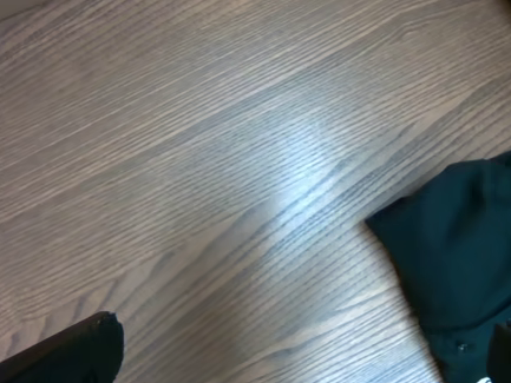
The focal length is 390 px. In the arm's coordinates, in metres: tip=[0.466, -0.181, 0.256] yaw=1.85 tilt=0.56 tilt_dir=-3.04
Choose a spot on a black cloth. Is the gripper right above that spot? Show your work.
Black cloth: pixel (508, 255)
Going straight down, the gripper lands at: (276, 261)
Error right in the image ≈ 0.193 m
Error up in the image ≈ 0.009 m
Image right, in the arm's axes = (cos(yaw), sin(yaw)) = (cos(1.85), sin(1.85)) = (-0.276, 0.961)
Image up, in the arm's axes = (-sin(yaw), cos(yaw)) = (-0.961, -0.276)
Move = error right * image right + error up * image up = 0.193 * (-0.276, 0.961) + 0.009 * (-0.961, -0.276) = (-0.062, 0.183) m
New position = tip + move = (0.466, -0.181) + (-0.062, 0.183) = (0.404, 0.002) m
Distance to move = sqrt((-0.062)^2 + 0.183^2) = 0.193 m
Lined up (within 0.02 m)? 0.193 >= 0.02, so no
